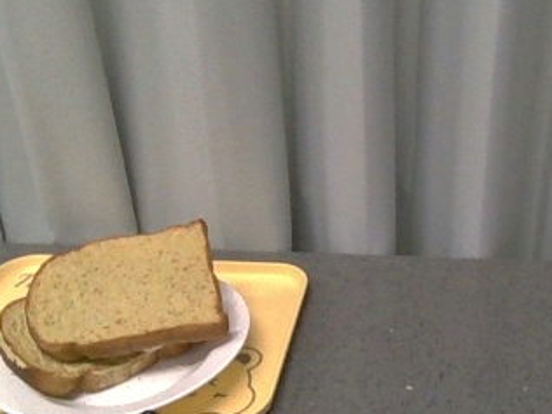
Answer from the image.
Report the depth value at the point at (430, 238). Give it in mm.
741 millimetres
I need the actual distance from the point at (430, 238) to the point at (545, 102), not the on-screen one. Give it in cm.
18.5 centimetres
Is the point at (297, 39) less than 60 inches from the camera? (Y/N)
Y
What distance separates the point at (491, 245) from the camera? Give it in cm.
70.8 centimetres
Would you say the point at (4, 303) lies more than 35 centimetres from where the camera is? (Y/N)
Y
